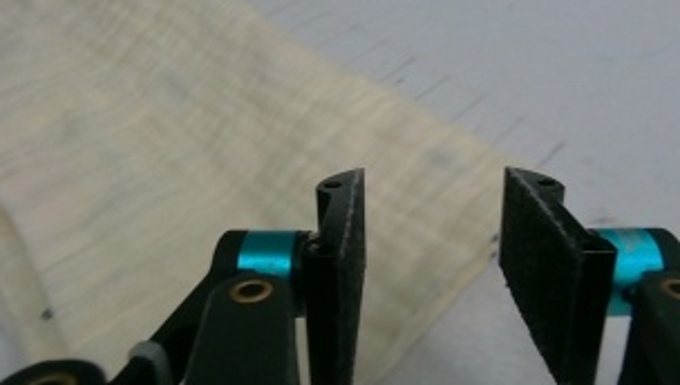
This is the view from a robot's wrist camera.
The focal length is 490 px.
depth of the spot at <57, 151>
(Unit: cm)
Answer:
20 cm
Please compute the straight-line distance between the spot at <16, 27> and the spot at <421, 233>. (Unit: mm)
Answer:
231 mm
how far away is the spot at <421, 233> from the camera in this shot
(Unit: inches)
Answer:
6 in
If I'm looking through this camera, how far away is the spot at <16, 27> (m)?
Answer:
0.26 m
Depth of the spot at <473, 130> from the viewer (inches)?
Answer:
8 in
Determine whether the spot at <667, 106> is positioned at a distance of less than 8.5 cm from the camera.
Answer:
no
